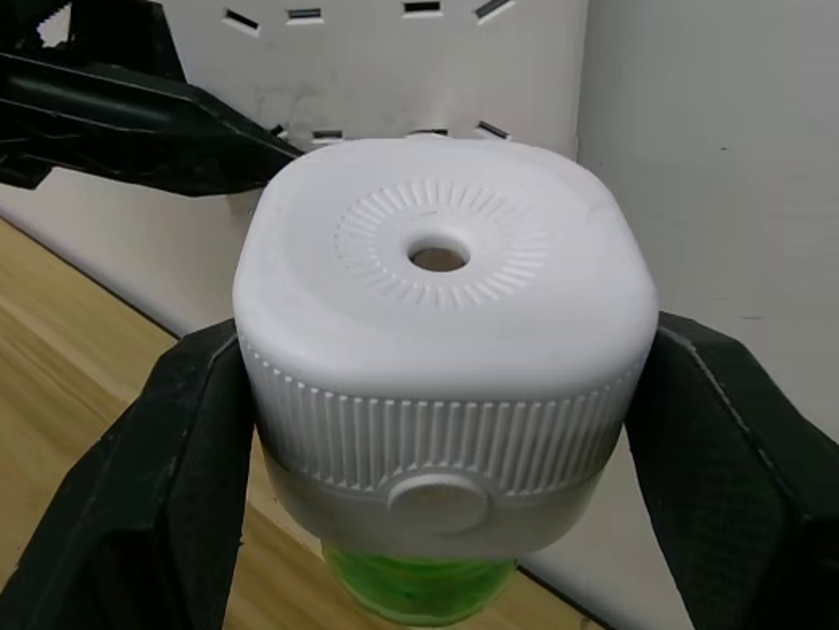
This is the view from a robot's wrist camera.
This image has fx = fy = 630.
Prompt: How wide should I open the fingers to get around the single mosquito repellent heater?
Response: 5.1 centimeters

Prompt: the depth at the single mosquito repellent heater?
Response: 7.5 centimeters

Prompt: How much does the single mosquito repellent heater measure along its longest side?
Response: 7.5 centimeters

